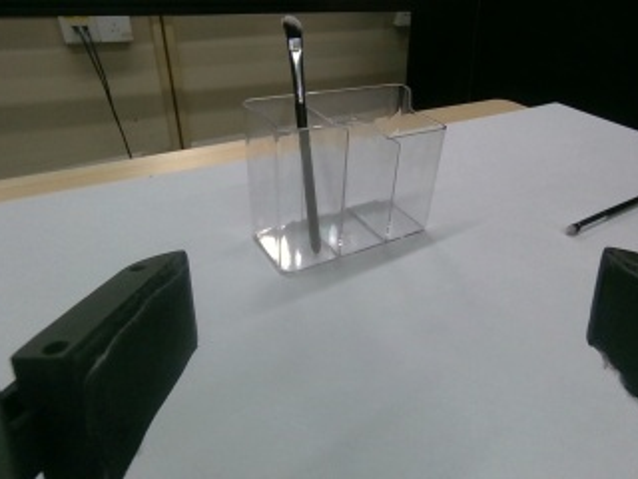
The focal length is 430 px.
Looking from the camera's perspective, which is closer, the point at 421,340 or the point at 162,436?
the point at 162,436

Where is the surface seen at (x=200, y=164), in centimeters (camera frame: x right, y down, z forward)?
(-12.8, -8.1, 47.9)

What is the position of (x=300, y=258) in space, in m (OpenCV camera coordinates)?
(-0.012, 0.013, 0.289)

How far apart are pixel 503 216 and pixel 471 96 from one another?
1.312m

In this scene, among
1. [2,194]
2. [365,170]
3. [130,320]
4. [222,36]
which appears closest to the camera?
[130,320]

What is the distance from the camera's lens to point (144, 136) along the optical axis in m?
1.438

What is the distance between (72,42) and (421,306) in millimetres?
1308

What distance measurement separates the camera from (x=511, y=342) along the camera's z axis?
247mm

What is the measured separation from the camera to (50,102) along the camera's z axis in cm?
125.5

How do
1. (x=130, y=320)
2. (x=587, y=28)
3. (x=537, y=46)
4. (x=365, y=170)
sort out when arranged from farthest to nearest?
(x=537, y=46)
(x=587, y=28)
(x=365, y=170)
(x=130, y=320)

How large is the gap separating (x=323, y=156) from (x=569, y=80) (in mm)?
1206

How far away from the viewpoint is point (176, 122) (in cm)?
147.4

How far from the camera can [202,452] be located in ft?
0.632

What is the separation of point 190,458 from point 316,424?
0.056 meters

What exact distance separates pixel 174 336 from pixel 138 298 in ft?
0.039

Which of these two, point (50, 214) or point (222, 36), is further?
point (222, 36)

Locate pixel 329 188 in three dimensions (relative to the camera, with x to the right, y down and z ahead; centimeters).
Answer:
(0.7, -3.1, 26.8)

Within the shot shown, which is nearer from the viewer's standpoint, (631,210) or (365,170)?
(365,170)

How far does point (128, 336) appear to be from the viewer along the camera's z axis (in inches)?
2.76

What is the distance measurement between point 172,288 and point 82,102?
4.699ft

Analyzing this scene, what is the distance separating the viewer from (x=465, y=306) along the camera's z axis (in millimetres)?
270

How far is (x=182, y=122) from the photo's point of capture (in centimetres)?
149.6

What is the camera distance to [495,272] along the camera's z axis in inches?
11.83
